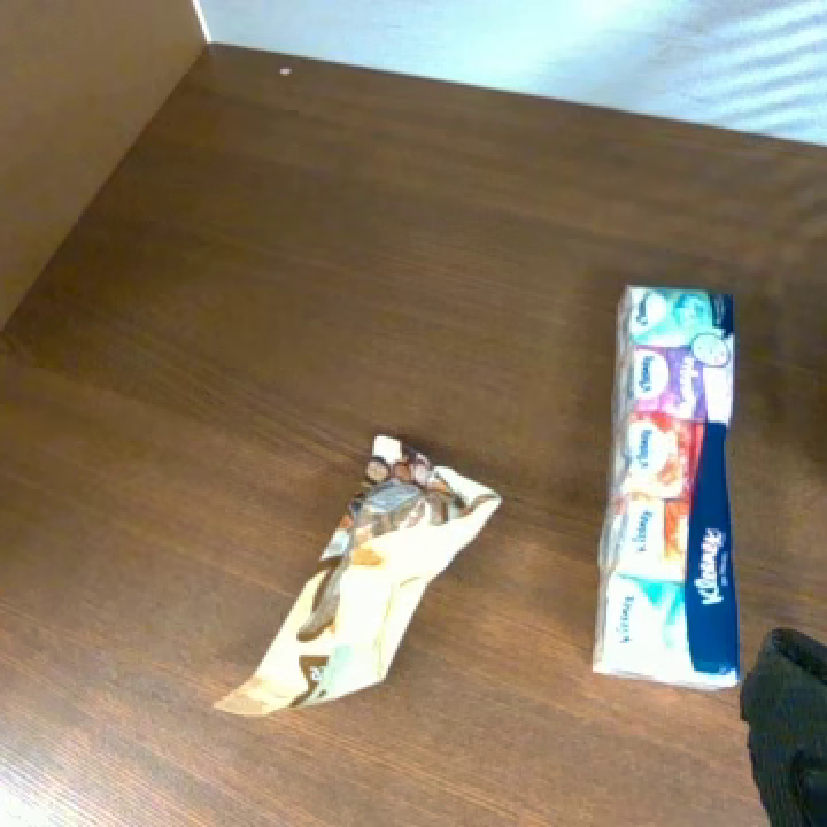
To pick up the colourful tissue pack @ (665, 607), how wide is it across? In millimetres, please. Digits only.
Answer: 69
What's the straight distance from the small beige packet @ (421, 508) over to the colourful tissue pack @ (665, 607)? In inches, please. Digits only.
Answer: 6.1
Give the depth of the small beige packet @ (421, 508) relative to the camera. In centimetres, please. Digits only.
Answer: 48.1
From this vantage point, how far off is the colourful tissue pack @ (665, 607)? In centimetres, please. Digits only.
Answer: 43.1
